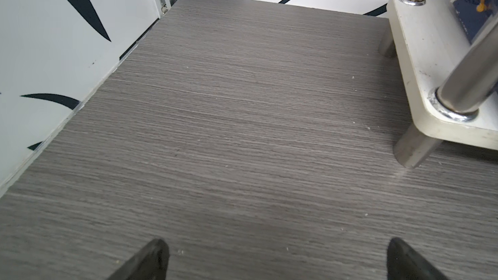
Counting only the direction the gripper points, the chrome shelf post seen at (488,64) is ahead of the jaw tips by 6 cm.
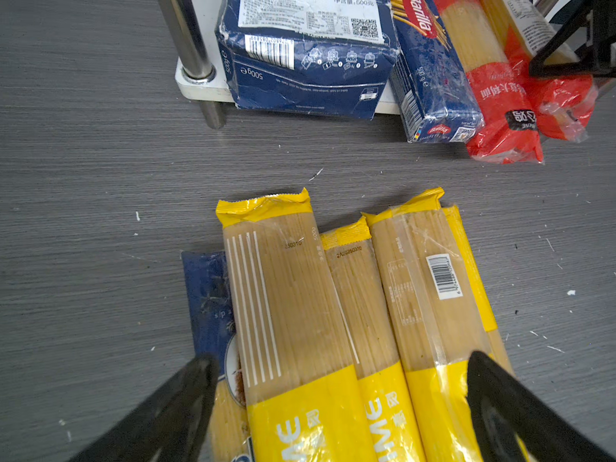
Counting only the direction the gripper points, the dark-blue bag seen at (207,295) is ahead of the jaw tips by 11 cm.
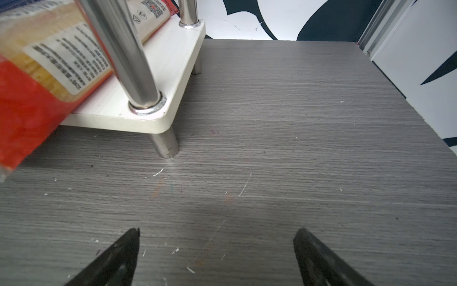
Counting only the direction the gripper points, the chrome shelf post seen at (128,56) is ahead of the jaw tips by 5 cm.
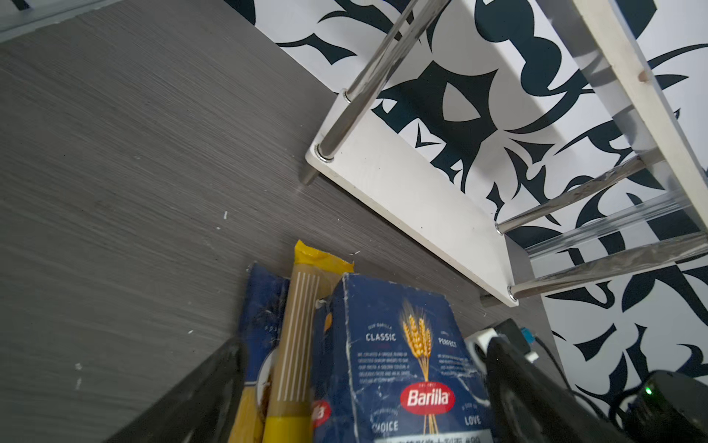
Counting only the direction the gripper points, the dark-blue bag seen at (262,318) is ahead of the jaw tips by 11 cm.
